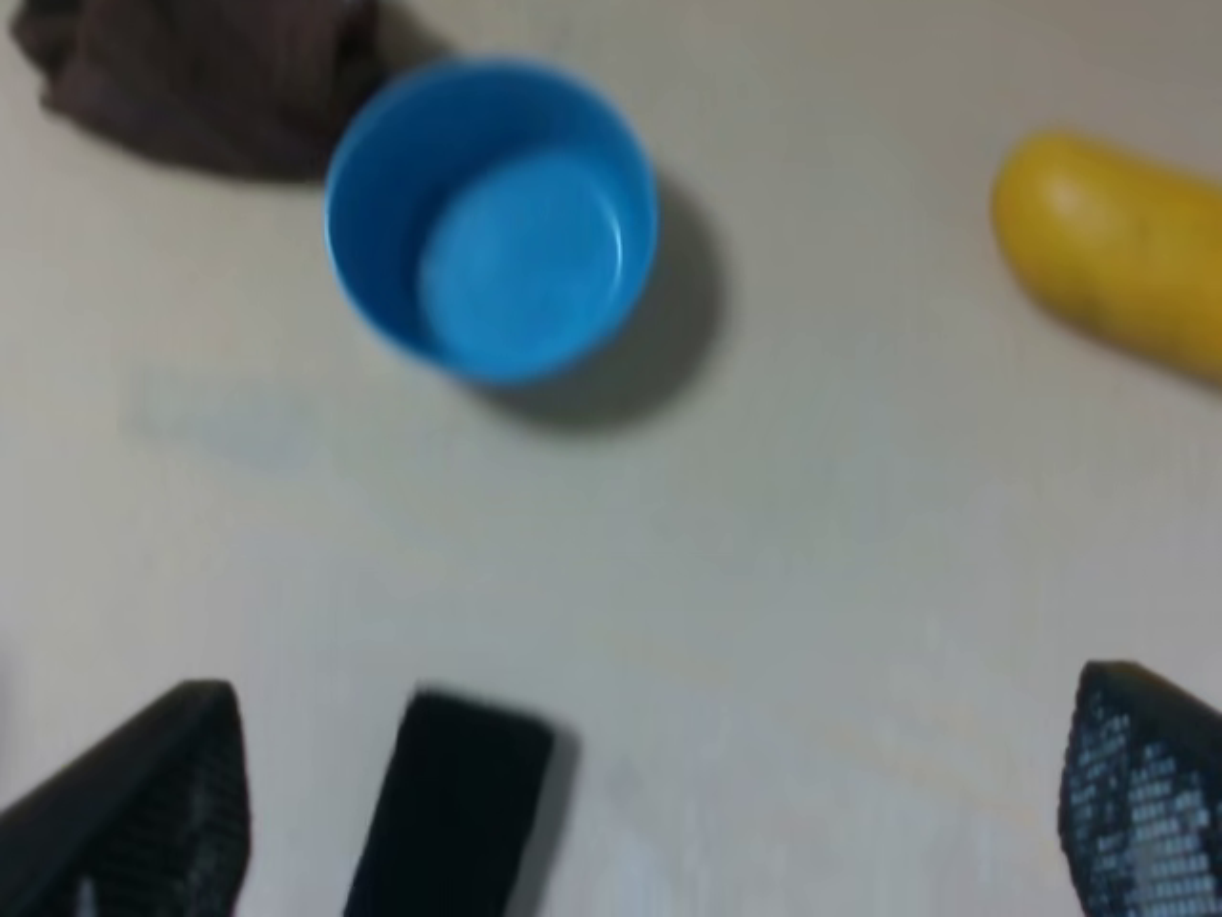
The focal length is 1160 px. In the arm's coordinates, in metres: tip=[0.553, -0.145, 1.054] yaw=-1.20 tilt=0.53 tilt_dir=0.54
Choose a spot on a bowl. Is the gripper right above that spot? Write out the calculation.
Bowl: pixel (493, 216)
Going straight down, the gripper lands at: (673, 650)
Error right in the picture ≈ -0.067 m
Error up in the picture ≈ 0.164 m
Picture right, in the arm's axes = (cos(yaw), sin(yaw)) = (cos(-1.20), sin(-1.20)) = (0.362, -0.932)
Picture up, in the arm's axes = (-sin(yaw), cos(yaw)) = (0.932, 0.362)
Move = error right · picture right + error up · picture up = -0.067 · (0.362, -0.932) + 0.164 · (0.932, 0.362) = (0.129, 0.122) m
Goal = tip + move = (0.553, -0.145) + (0.129, 0.122) = (0.682, -0.023) m
Distance to move = √(0.129² + 0.122²) = 0.178 m
Lined up (within 0.02 m)? 0.178 ≥ 0.02, so no
